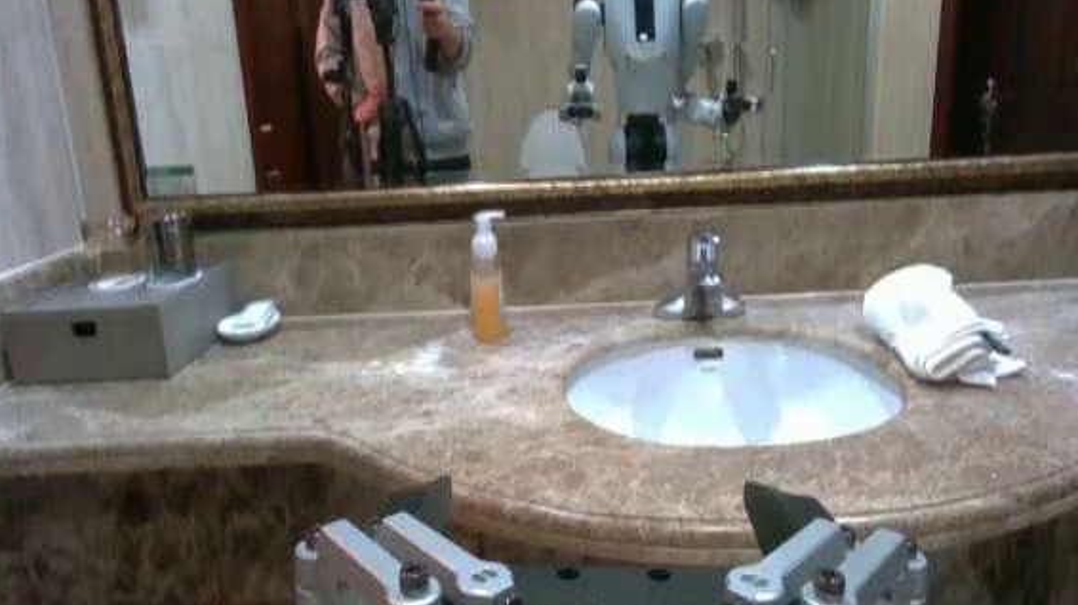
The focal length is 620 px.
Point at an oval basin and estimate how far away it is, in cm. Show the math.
Pixel: (732, 389)
Opposite edges: (566, 399), (893, 386)
Apparent span = sqrt((893 - 566)**2 + (399 - 386)**2) = 327 px
Physical span ~ 35.8 cm
Distance from the camera = focal length * physical span / apparent span = 620 * 35.8 / 327 = 67.9 cm
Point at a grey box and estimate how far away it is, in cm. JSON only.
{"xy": [113, 328], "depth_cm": 77.1}
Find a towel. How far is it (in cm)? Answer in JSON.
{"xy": [932, 324], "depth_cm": 68.5}
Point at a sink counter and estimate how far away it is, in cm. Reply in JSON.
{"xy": [429, 400], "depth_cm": 67.9}
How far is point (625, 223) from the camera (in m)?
0.901
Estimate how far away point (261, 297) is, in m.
0.929
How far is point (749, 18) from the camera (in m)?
2.425
